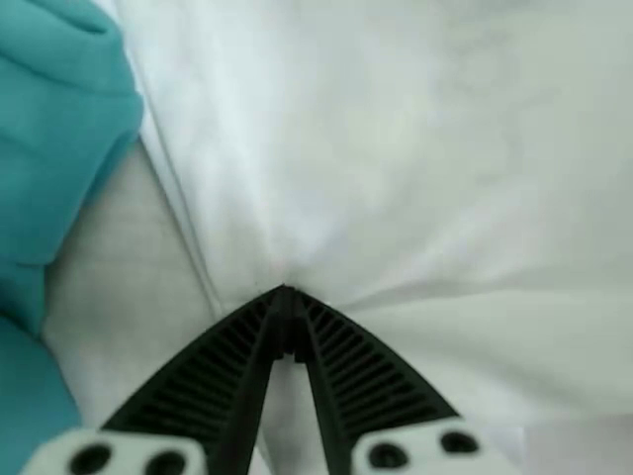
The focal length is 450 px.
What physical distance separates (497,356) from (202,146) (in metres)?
0.099

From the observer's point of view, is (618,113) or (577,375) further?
(577,375)

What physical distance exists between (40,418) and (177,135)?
0.081 m

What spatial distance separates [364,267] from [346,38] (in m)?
0.057

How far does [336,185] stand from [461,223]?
0.112 ft

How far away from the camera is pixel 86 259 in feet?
0.396

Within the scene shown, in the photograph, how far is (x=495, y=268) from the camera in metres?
0.120

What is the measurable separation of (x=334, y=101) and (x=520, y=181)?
0.167 feet

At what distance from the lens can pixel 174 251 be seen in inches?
4.73

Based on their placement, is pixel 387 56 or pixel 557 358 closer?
pixel 387 56

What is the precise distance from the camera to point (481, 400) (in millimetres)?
132

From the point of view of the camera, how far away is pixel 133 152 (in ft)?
0.365

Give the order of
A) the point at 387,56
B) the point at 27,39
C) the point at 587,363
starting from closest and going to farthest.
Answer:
the point at 27,39 < the point at 387,56 < the point at 587,363

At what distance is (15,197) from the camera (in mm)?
79

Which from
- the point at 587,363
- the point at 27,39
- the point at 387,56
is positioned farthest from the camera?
the point at 587,363

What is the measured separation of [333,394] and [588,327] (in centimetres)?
8.1

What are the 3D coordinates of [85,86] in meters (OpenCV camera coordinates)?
(-0.036, -0.024, 0.071)

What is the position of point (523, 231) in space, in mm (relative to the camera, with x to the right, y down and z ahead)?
(54, -2, 116)

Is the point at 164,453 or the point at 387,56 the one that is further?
the point at 387,56

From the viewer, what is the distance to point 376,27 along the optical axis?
104mm

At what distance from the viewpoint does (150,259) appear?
4.76 inches

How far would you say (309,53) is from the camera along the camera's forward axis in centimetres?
10.6

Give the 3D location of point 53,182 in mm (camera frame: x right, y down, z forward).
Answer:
(-46, -10, 79)
